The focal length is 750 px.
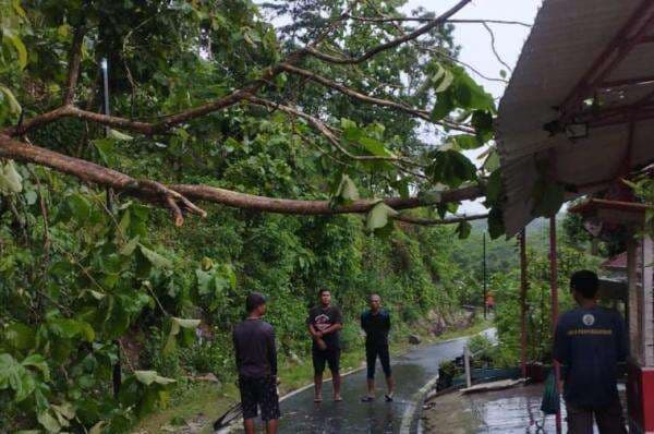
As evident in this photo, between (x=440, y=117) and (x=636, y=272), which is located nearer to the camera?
(x=440, y=117)

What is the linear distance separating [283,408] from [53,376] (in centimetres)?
629

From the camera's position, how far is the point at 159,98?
27.5ft

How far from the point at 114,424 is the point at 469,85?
2930mm

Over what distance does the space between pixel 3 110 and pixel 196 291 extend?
61.7 inches

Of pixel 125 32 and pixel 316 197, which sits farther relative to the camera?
pixel 316 197

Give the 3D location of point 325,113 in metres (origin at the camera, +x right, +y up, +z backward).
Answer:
(-0.05, 3.06, -22.36)

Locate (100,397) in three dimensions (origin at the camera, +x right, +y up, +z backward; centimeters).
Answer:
(-145, -115, -480)

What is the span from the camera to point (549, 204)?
4.75 metres

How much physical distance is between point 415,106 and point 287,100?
143cm

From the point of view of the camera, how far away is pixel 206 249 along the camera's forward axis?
46.9ft

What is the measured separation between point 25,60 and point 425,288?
25011 millimetres

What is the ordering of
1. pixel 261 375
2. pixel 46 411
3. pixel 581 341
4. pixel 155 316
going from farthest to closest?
pixel 155 316, pixel 261 375, pixel 581 341, pixel 46 411

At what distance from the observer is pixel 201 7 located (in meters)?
7.28

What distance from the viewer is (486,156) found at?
5176 millimetres

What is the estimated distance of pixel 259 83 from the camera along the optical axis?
5332 mm

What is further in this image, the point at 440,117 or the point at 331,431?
the point at 331,431

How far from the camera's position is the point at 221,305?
14.1 m

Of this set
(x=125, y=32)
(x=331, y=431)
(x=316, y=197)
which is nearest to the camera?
(x=125, y=32)

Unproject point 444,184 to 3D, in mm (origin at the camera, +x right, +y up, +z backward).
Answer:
(762, 209, -4887)

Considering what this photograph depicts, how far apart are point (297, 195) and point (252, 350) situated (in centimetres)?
740

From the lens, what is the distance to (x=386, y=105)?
5.91m

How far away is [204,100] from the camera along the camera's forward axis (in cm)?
683
